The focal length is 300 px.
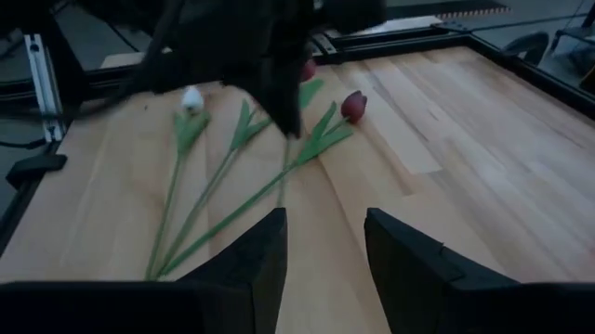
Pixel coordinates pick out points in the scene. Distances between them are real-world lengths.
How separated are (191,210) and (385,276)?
0.270 metres

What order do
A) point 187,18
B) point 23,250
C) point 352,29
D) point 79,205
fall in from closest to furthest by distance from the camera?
point 187,18, point 352,29, point 23,250, point 79,205

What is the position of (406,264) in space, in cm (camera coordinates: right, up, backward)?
(2.6, -2.4, -7.4)

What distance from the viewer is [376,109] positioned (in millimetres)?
446

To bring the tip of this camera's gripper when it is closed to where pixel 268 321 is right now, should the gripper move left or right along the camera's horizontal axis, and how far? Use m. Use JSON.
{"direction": "left", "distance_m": 0.018}

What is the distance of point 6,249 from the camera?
0.290 metres

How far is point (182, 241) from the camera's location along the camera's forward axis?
291mm

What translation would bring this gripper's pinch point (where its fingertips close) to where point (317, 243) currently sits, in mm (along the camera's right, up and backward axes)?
(5, -52, -177)

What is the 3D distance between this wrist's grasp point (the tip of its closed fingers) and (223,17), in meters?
0.125

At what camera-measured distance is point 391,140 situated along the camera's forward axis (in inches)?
15.51

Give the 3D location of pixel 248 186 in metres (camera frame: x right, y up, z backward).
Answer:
(-0.058, -0.021, -0.340)

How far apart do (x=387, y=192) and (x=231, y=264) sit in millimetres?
286

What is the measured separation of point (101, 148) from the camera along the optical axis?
397 mm

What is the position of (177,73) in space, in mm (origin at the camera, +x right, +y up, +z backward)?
(-87, 67, -212)

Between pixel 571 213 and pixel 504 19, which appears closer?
pixel 571 213

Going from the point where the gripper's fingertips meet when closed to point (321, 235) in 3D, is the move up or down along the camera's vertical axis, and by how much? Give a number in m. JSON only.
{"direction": "down", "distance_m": 0.046}

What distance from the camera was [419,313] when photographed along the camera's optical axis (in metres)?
0.068

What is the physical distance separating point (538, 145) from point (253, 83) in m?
0.369

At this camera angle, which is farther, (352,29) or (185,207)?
(185,207)

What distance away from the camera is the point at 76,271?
27.1 cm

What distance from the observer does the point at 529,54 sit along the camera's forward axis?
536mm

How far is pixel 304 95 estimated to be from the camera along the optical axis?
481 millimetres

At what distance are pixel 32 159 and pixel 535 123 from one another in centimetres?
66.0

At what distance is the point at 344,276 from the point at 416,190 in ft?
0.434

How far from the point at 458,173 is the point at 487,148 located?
67mm

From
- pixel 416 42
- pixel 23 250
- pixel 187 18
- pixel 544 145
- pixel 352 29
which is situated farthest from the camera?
pixel 416 42
